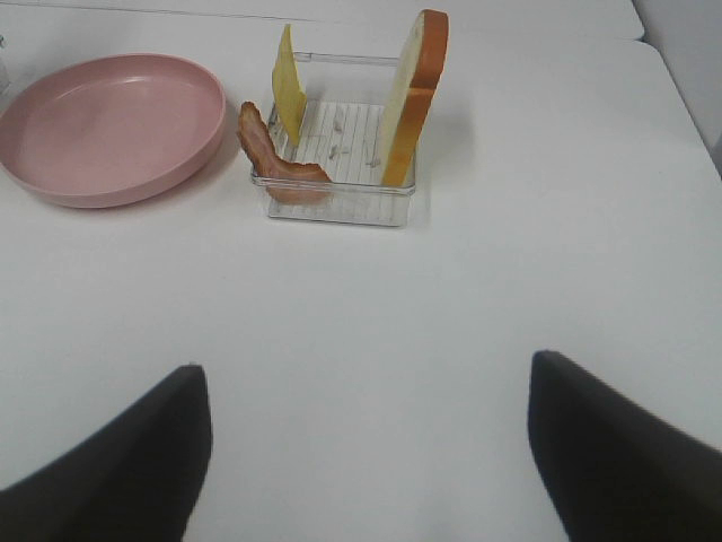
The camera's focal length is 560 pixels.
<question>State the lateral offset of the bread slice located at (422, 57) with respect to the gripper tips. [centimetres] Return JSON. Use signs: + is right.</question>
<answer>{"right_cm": 5.2}</answer>
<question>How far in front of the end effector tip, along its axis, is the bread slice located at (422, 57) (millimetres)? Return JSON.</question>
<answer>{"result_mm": 333}</answer>
